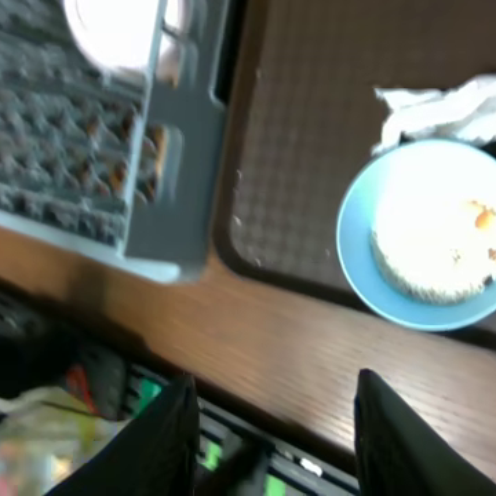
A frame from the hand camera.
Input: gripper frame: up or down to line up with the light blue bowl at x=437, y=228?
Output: down
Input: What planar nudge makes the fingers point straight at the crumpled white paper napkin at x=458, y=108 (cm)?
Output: right: 13 / up: 3
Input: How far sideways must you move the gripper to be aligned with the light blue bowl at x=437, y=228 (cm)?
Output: right: 12
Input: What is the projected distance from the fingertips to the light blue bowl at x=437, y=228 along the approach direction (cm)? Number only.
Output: 23
